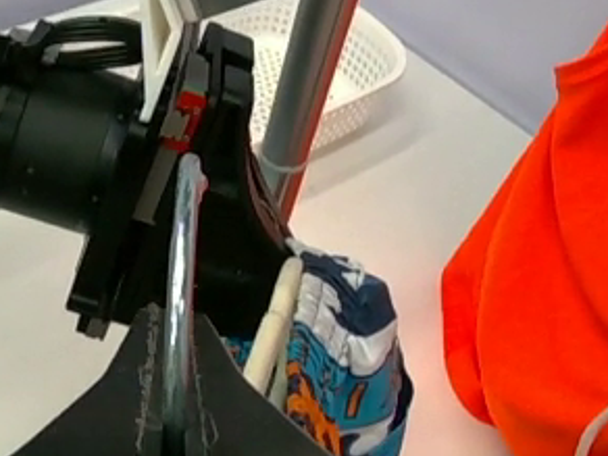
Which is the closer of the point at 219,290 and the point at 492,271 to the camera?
the point at 219,290

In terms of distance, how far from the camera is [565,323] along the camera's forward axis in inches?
22.35

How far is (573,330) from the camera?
559 millimetres

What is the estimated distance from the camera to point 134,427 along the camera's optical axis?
88mm

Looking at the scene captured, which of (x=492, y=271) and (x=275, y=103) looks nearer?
(x=275, y=103)

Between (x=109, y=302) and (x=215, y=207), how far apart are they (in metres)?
0.05

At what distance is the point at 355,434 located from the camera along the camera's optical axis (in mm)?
297

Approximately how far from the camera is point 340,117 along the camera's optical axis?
2.749 feet

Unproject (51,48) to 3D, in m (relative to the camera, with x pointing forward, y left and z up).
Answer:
(0.249, 0.080, 0.057)

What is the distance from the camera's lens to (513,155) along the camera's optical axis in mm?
940

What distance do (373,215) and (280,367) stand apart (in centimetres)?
55.5

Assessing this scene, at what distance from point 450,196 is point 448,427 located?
0.27 m

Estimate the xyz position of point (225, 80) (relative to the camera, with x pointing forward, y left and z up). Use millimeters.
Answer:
(248, 24, 45)

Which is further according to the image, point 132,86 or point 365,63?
point 365,63

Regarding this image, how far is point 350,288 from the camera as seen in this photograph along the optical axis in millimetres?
298

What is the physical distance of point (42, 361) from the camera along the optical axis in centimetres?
65.1

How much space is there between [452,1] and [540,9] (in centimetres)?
11.6

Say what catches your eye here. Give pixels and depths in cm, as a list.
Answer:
- patterned shorts (342, 344): 29.0 cm
